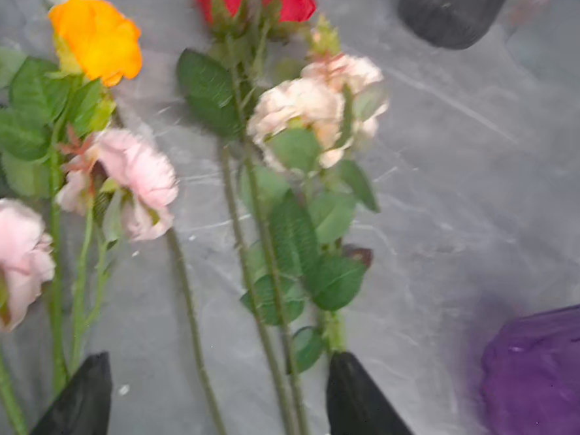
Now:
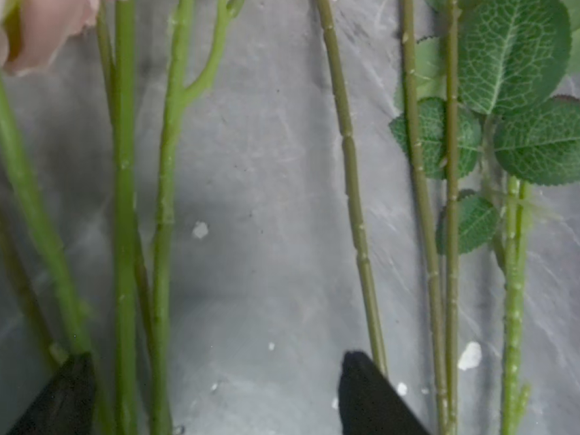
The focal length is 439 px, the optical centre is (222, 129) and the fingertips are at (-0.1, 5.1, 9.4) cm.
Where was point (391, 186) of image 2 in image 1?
[246, 337]
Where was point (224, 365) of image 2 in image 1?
out of view
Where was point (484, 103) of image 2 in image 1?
[295, 270]
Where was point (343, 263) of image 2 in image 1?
[218, 393]
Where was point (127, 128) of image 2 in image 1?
[58, 342]
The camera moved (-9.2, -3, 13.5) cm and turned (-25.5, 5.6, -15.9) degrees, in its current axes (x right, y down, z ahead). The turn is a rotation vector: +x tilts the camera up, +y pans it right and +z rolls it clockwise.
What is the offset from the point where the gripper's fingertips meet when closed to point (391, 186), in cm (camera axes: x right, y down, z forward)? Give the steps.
Same point in image 1: (246, 337)
Lens distortion: small
With the camera's turn undone = (246, 337) rotated by (25.5, -5.6, 15.9) degrees = (176, 123)
Shift in x = 176 − 391 = -215 px
Pixels from centre = 176 − 222 = -46 px
Depth = (focal length × move right − pixels from centre × move ahead) / shift = (439 × (-9.2) − (-46) × 13.5) / (-215) = (-4038.8 − (-621)) / (-215) = -3417.8 / (-215) = 15.9 cm
Right of the camera ≈ 6.2 cm
Down from the camera ≈ 1.9 cm
Offset = (right, down, depth) − fingertips = (6.2, 1.9, 15.9) − (-0.1, 5.1, 9.4) = (6.3, -3.2, 6.5) cm
Between the fingers? no
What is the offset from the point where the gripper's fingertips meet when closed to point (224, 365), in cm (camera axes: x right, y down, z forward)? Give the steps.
Same point in image 1: out of view, so can't triangulate
Estimated depth ≈ 12.6 cm
Right of the camera ≈ 0.1 cm
Down from the camera ≈ 6.3 cm
Offset = (right, down, depth) − fingertips = (0.1, 6.3, 12.6) − (-0.1, 5.1, 9.4) = (0.2, 1.2, 3.2) cm
Between the fingers? no
